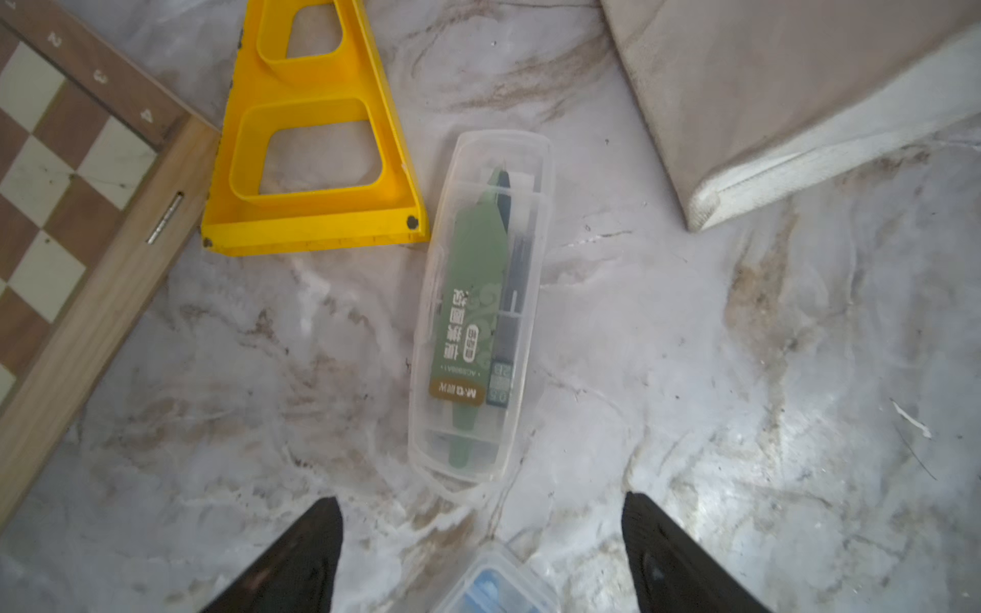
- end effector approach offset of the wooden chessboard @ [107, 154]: 8.4 centimeters
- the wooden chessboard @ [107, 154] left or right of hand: left
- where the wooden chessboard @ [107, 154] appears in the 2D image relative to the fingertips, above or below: above
